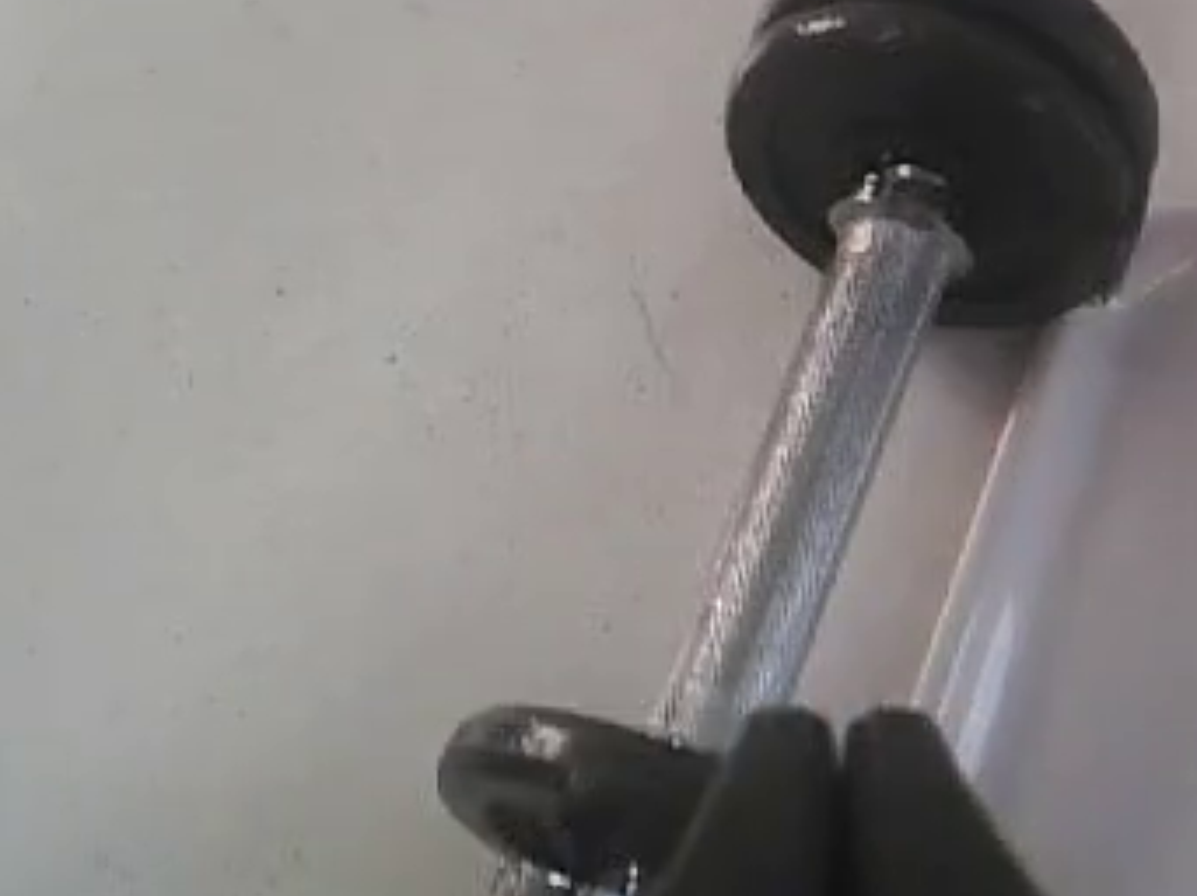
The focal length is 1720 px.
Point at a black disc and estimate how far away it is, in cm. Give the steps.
Location: (852, 85)
Edge pixels: (740, 70), (1131, 241)
Apparent span = sqrt((1131 - 740)^2 + (241 - 70)^2) = 427 px
Actual span ≈ 8.8 cm
Depth = focal length * actual span / apparent span = 1720 * 8.8 / 427 = 35.4 cm
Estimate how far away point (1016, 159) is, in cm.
34.6
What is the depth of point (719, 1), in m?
0.479
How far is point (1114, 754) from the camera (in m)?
0.389
